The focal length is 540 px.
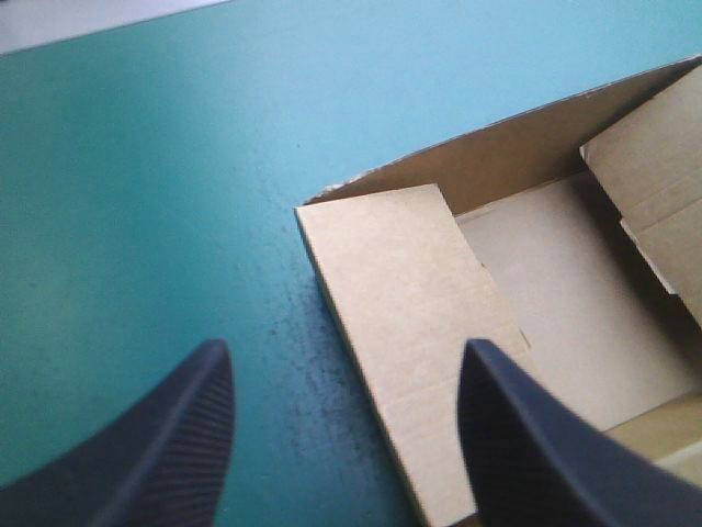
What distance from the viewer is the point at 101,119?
0.48 m

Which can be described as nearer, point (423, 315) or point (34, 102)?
point (423, 315)

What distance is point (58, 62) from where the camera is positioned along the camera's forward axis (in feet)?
1.65

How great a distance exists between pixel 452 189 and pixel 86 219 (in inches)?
11.37

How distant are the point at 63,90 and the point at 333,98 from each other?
0.24 m

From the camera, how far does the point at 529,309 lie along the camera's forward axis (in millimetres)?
390

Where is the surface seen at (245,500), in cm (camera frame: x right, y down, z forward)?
(-6.4, 16.8, 34.8)

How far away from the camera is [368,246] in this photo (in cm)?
28.7

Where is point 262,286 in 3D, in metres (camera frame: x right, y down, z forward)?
(-0.063, 0.038, 0.408)

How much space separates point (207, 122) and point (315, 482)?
11.84 inches

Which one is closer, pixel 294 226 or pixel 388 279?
pixel 388 279

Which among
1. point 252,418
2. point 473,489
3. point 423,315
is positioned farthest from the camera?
point 252,418

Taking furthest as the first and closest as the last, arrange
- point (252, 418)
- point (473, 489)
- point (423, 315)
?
point (252, 418) → point (423, 315) → point (473, 489)

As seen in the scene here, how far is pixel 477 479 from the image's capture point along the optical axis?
0.11 m

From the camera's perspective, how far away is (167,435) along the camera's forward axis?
79 millimetres

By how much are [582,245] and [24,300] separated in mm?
419

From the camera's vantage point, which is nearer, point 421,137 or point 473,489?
point 473,489

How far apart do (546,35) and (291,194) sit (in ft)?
0.92

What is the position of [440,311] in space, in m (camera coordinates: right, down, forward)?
(0.049, 0.039, 0.280)

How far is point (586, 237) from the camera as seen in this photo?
41.1 cm

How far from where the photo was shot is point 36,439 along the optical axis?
368mm

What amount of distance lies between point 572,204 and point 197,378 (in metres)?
0.39

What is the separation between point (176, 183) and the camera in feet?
1.47
